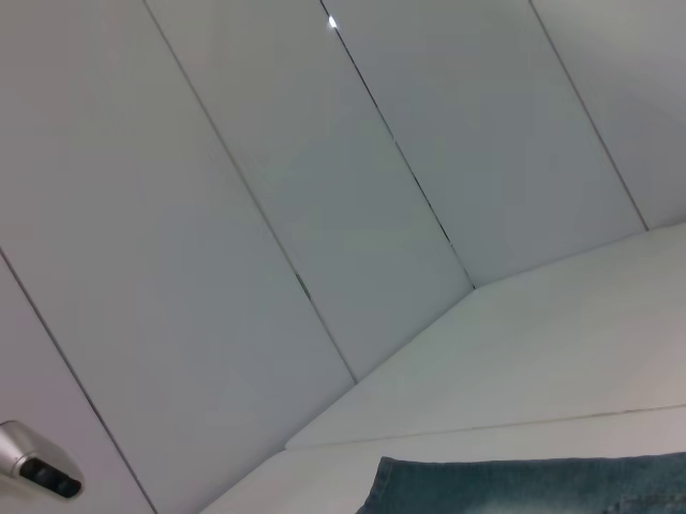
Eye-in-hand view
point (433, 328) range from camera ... 120.7 cm.
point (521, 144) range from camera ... 114.7 cm.
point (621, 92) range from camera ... 100.5 cm.
